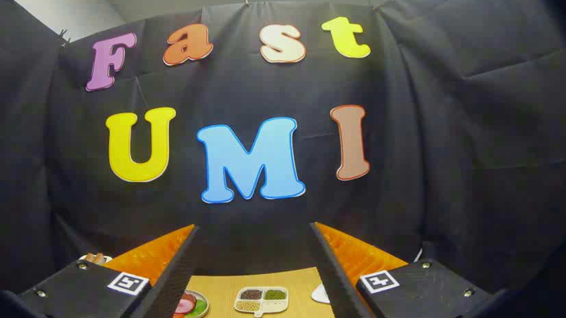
Which is the more distant of pixel column 130, row 7 and the small white divided dish at column 262, row 300? -> Pixel column 130, row 7
What is the depth separation between pixel column 411, row 39 and pixel column 144, row 2, the farther of the two? -> 0.381 metres
How far away does pixel column 166, row 104 sit from the point where this was shot? -> 0.640 metres
Could you work out the distance between pixel column 144, row 2 and the small white divided dish at column 262, row 300? -> 2.251 metres
what's the real distance pixel column 189, row 297 to pixel column 130, row 7 -> 2.238 metres
How far away from the viewer does pixel column 253, row 152 sit? -> 0.683 metres
